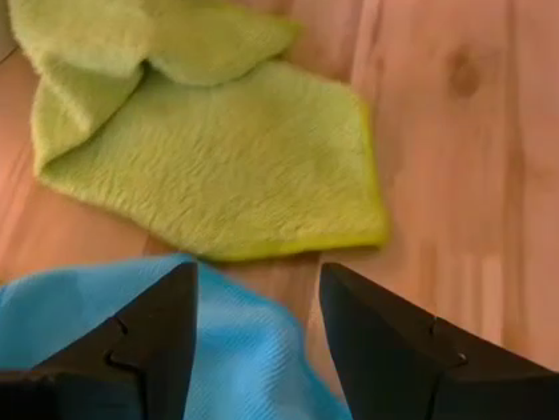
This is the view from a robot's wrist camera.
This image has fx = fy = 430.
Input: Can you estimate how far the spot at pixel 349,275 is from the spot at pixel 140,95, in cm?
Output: 18.9 centimeters
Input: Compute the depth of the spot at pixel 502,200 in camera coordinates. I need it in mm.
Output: 238 millimeters
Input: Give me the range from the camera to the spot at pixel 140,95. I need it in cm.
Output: 24.1 centimeters
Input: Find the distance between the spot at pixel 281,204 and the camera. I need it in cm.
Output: 22.3 centimeters
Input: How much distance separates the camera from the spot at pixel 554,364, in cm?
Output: 20.8 centimeters
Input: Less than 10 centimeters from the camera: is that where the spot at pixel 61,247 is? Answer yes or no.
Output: no
